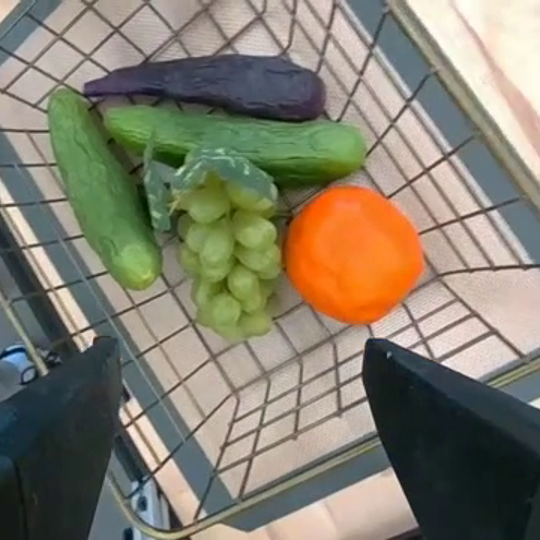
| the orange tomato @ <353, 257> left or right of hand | right |
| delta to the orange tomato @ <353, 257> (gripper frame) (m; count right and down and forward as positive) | (0.06, 0.02, 0.14) |
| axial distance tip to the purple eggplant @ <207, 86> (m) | 0.22 |
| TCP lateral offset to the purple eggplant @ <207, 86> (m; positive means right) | -0.01 |
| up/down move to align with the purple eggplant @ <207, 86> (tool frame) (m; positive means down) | -0.06 |
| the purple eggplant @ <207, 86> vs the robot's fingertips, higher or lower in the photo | higher |
